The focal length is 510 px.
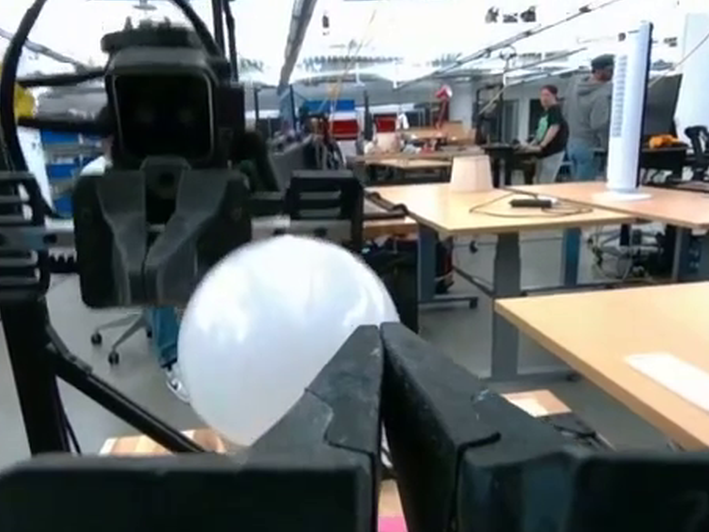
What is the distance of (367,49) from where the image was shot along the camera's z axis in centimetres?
465.4

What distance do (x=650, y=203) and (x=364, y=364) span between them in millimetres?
2843

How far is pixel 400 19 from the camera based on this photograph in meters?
4.628

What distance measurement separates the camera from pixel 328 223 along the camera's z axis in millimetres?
256

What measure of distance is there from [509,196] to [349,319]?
250.8 centimetres

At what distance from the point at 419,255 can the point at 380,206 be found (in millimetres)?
651

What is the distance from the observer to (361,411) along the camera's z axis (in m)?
0.068

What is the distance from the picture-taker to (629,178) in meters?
2.644

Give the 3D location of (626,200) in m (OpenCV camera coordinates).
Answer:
(1.324, -0.322, 2.542)

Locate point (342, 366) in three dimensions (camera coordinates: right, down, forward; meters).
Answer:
(-0.002, 0.016, 0.084)

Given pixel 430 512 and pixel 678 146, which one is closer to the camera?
pixel 430 512

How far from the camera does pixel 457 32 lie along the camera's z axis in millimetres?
4730

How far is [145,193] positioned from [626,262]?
13.372 ft

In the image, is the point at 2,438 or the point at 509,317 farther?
the point at 2,438

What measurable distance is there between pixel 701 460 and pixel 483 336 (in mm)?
2822

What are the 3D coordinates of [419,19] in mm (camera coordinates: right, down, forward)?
(589, -2249, 4654)

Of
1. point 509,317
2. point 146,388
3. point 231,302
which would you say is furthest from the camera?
point 146,388

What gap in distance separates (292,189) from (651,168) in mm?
3831

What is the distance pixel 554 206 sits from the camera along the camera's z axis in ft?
7.320

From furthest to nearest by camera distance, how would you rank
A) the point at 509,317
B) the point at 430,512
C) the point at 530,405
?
the point at 509,317
the point at 530,405
the point at 430,512

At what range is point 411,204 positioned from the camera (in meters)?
2.434

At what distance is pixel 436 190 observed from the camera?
113.84 inches
